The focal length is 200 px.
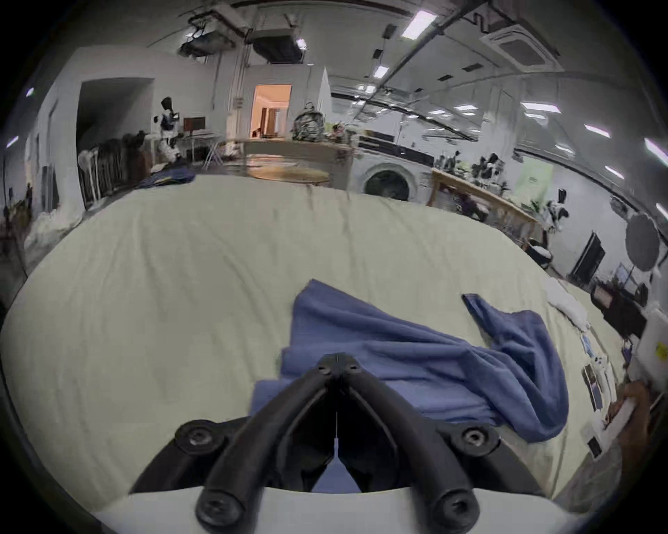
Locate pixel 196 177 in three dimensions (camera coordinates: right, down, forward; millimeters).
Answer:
(-639, -420, 716)

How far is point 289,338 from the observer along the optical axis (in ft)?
0.755

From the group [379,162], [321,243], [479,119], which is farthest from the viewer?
[479,119]

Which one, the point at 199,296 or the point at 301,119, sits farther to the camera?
the point at 301,119

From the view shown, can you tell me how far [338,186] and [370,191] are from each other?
11.38 inches

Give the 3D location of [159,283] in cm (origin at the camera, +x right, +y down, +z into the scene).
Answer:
(-28.1, 2.5, 23.7)

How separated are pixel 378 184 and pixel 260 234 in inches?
46.70

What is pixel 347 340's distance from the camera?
23.7cm

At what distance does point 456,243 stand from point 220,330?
2.183 ft

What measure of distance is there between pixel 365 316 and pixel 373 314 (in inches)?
0.85

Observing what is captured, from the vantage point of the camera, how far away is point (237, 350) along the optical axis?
199mm

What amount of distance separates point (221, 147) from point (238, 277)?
19.581ft

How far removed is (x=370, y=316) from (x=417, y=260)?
0.230 meters

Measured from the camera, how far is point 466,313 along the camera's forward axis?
31.7cm

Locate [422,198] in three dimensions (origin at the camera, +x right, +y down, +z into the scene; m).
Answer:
(0.678, -0.535, 1.374)

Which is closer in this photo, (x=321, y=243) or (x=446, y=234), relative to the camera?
(x=321, y=243)

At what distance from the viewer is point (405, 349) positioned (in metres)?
0.201

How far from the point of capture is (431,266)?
424 mm

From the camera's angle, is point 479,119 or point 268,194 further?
point 479,119

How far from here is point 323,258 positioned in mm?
376

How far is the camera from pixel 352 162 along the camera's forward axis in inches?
48.24

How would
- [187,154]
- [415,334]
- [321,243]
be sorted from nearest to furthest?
[415,334], [321,243], [187,154]

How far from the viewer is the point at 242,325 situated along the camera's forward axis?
22.8cm
